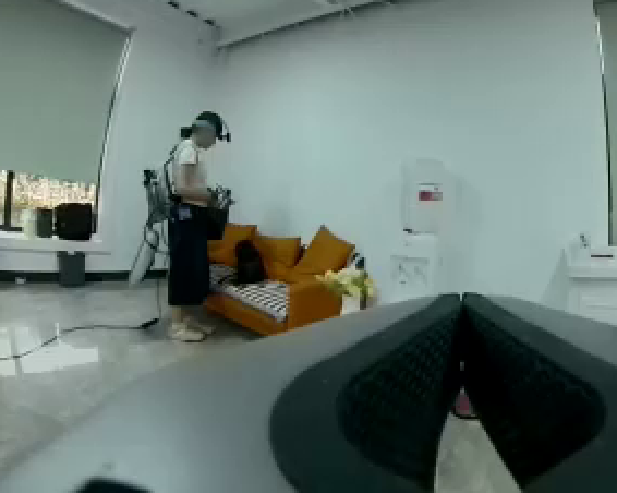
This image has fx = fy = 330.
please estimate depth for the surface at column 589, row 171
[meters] 1.358 meters.
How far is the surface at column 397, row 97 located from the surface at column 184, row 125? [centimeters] 272.1 centimeters.
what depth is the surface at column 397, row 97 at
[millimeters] 2215 millimeters.
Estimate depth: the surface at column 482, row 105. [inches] 69.4 inches.
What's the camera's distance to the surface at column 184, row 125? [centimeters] 391.6 centimeters.
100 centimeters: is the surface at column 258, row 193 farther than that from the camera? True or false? True.
